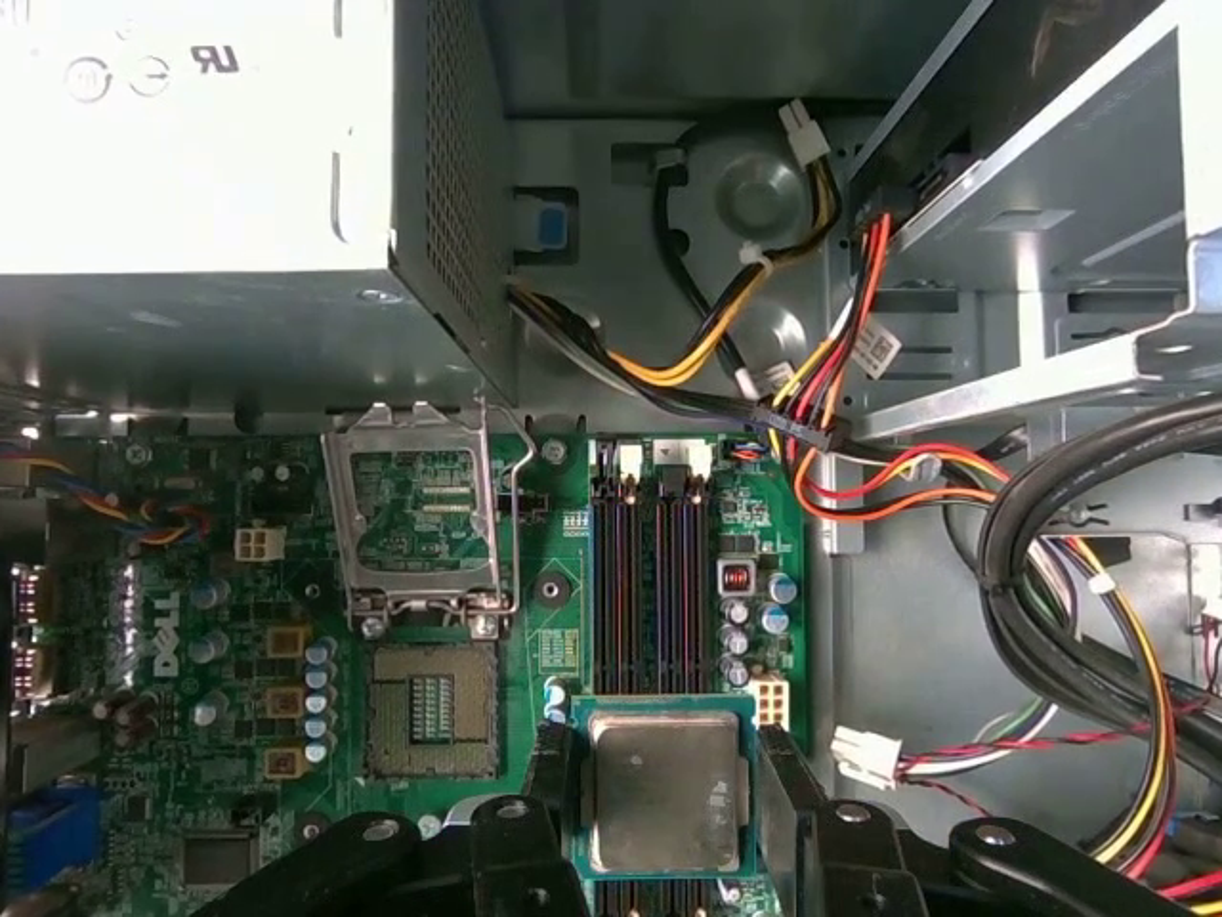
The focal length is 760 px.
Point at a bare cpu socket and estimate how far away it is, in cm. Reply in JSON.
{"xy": [426, 698], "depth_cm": 23.5}
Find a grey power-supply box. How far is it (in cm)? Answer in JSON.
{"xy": [189, 134], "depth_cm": 10.0}
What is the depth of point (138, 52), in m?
0.100
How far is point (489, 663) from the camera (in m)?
0.236
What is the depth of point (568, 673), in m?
0.238
